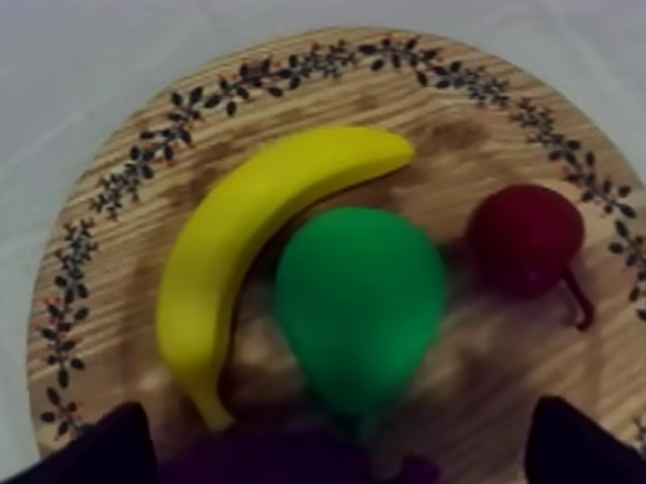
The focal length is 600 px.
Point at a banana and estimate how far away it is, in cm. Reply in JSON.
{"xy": [327, 158], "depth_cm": 23.7}
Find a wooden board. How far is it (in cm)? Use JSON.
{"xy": [498, 132], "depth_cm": 26.6}
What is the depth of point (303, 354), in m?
0.21
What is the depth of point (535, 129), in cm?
26.6
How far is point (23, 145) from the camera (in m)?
0.27
